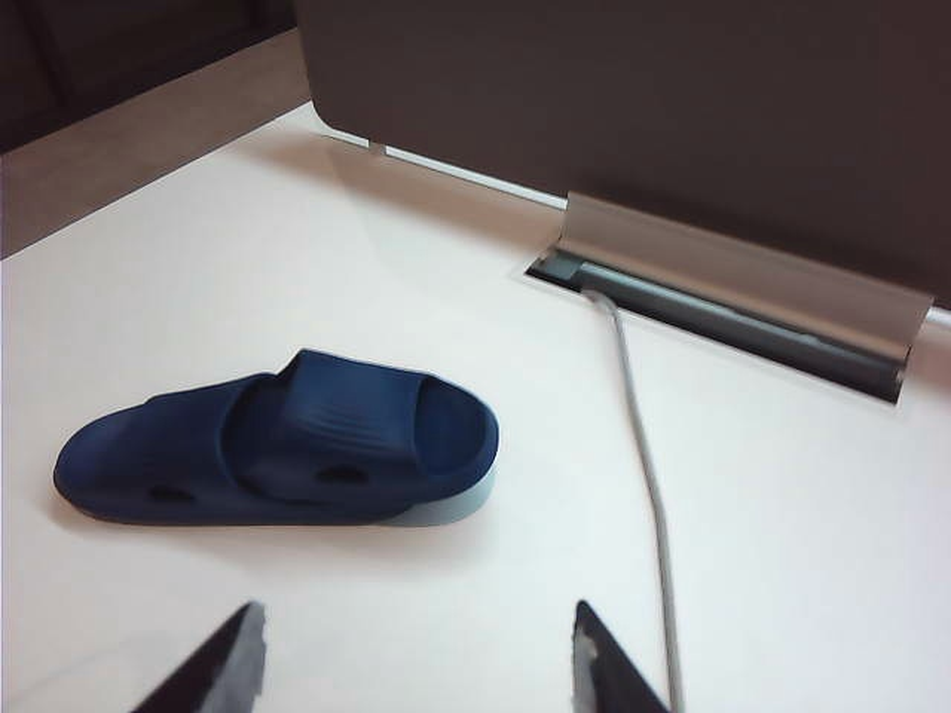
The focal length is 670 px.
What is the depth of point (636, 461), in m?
0.549
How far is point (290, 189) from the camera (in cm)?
87.9
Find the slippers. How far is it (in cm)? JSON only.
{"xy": [281, 444], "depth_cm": 44.7}
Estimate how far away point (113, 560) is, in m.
0.491
